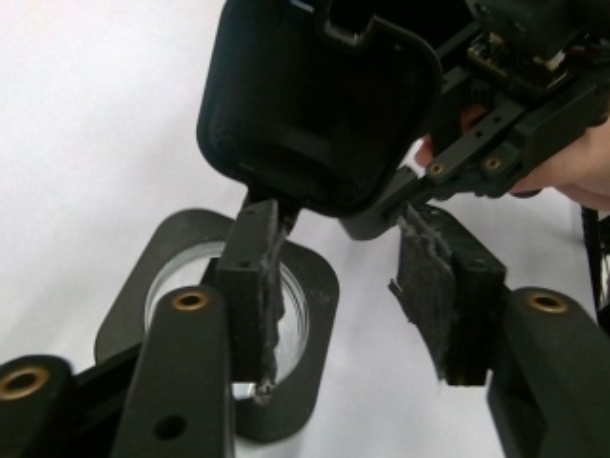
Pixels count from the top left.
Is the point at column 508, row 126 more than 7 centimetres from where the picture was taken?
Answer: Yep.
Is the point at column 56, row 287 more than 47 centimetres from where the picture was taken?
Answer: Nope.
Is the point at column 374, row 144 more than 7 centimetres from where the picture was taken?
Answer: Yep.
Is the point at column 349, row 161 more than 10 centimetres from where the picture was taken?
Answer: Yep.
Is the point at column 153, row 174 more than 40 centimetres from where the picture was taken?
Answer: Nope.
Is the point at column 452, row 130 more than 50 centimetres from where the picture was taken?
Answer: Nope.
